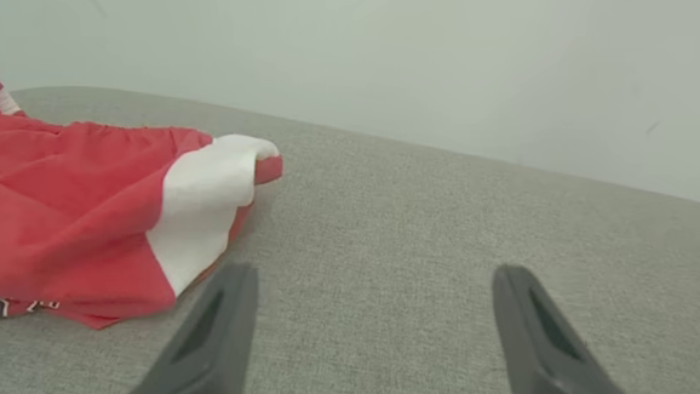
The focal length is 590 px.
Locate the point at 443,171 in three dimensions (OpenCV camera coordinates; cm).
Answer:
(6.5, -1.7, 40.4)

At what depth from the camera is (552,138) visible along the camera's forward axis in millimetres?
631

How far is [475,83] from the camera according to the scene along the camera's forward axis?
61.5 centimetres

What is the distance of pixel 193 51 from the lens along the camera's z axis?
63.0cm

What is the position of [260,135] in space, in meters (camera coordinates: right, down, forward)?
(-0.061, -0.042, 0.417)

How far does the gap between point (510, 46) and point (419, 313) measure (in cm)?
41.1

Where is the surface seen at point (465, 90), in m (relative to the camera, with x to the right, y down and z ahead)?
(0.120, -0.108, 0.619)

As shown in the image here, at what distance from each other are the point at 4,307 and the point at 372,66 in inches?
18.01

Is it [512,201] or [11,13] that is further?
[11,13]

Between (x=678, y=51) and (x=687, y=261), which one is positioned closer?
(x=687, y=261)

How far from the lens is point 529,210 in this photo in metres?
0.370

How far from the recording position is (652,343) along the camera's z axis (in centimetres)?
26.3

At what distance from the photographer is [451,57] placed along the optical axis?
1.991ft

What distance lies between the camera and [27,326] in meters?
0.227

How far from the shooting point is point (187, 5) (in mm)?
611

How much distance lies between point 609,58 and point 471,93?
137 millimetres

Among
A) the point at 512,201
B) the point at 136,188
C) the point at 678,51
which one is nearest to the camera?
the point at 136,188

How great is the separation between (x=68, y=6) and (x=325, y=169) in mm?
408

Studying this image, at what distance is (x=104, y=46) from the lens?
2.091ft

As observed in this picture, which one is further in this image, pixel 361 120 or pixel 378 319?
pixel 361 120

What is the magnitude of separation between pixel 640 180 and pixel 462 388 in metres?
0.506

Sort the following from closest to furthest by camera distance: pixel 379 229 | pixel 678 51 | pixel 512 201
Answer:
pixel 379 229 < pixel 512 201 < pixel 678 51

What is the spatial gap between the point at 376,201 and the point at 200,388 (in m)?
0.269
